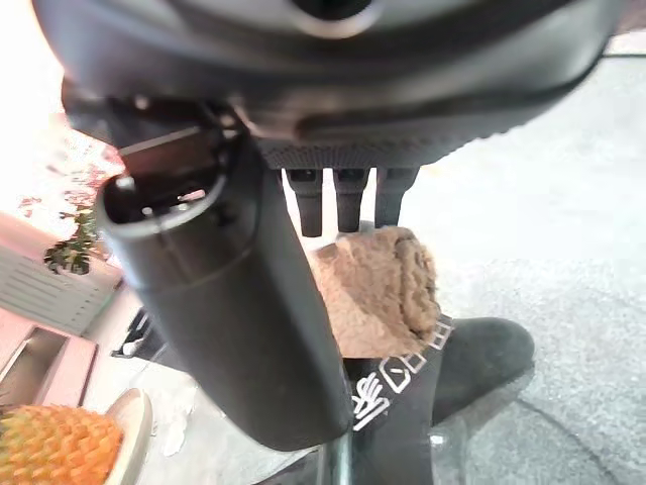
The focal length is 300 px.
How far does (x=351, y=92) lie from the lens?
47mm

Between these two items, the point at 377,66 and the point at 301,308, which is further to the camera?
the point at 301,308

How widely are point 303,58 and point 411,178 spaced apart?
0.090m

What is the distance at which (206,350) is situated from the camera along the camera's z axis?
65 mm

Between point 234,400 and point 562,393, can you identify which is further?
point 562,393

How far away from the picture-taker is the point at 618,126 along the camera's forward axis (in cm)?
51.3

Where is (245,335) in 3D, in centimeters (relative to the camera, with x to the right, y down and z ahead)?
(-1.6, 1.8, 6.5)

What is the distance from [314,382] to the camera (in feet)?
0.267

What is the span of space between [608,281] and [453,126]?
48.6 cm

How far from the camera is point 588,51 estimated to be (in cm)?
4.5

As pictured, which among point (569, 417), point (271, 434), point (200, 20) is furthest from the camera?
point (569, 417)

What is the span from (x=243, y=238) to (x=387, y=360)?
159 mm

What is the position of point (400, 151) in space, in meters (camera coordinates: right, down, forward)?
(0.017, -0.022, 0.067)

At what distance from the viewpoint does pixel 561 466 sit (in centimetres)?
33.2

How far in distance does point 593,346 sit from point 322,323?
0.440 metres

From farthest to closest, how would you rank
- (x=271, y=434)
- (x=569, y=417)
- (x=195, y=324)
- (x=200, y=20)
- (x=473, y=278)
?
(x=473, y=278) > (x=569, y=417) > (x=271, y=434) > (x=195, y=324) > (x=200, y=20)

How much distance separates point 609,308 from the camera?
1.223 feet

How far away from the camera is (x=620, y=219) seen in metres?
0.427

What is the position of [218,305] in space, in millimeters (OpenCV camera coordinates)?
(-20, 10, 60)

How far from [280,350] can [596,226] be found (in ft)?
1.830

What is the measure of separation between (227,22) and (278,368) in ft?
0.217

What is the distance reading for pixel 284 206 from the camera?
72mm

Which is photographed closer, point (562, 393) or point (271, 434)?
point (271, 434)
